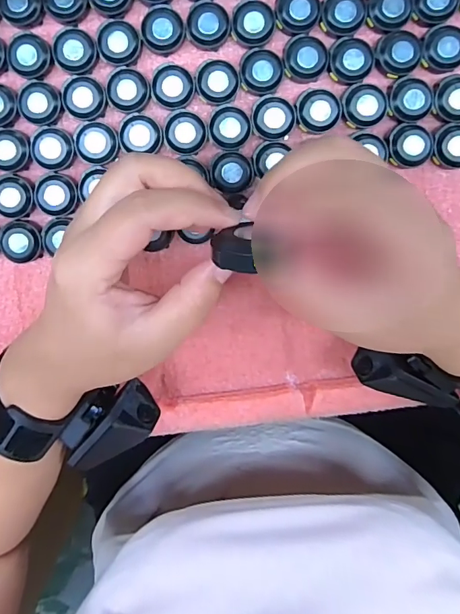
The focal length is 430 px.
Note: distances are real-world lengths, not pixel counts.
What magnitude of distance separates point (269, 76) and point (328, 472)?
0.31 meters

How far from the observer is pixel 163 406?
329 mm

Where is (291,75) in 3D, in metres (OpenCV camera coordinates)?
(0.042, -0.157, 0.263)

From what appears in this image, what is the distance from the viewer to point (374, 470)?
421 mm

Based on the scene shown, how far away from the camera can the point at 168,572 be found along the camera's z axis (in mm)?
280

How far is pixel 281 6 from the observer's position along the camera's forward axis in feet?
0.80

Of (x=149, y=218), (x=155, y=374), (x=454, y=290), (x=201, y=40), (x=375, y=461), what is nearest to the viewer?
(x=149, y=218)

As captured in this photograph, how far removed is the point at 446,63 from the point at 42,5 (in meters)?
0.27

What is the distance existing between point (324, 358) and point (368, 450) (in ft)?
0.46

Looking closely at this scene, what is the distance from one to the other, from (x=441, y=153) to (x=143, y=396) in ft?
0.82

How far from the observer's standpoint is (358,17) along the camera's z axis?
0.25 meters

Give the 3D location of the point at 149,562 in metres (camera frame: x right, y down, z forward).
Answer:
(-0.049, 0.140, 0.290)

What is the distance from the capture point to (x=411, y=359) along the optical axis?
0.919ft

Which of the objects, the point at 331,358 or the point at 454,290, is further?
the point at 331,358

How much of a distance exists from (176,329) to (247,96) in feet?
0.58

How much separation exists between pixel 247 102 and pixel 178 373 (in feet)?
0.66

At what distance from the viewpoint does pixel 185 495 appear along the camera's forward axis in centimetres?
40.5

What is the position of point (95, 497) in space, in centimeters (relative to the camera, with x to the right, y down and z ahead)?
(-15.3, 19.8, 53.1)

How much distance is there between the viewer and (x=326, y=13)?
0.819 ft

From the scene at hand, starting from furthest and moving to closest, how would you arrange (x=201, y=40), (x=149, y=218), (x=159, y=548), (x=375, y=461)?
(x=375, y=461) > (x=159, y=548) > (x=201, y=40) > (x=149, y=218)

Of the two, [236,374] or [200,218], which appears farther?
[236,374]

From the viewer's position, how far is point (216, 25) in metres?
0.25

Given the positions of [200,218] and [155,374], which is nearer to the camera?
[200,218]
